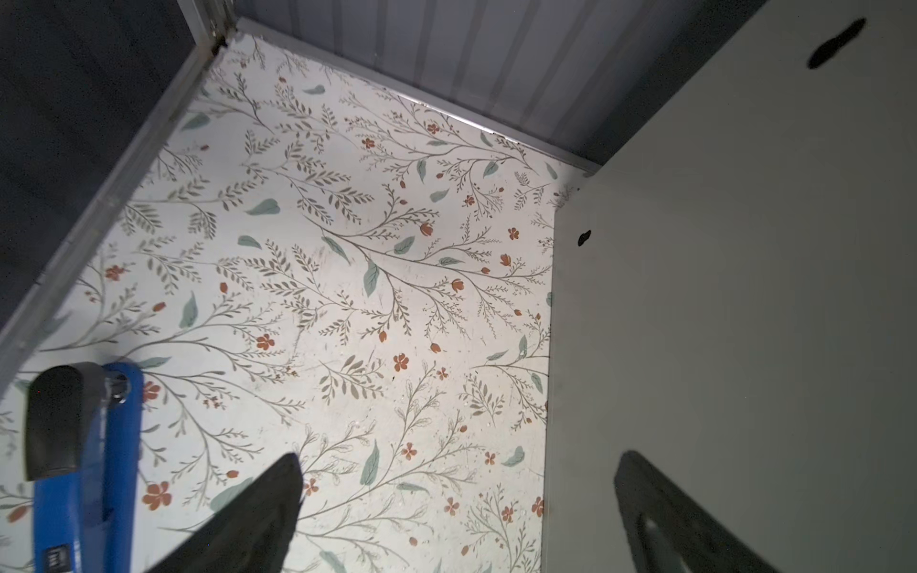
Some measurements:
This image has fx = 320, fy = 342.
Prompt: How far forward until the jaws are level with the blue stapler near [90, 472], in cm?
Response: About 8.2 centimeters.

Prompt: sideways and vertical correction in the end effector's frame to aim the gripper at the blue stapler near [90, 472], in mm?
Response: Left: 246 millimeters, down: 113 millimeters.

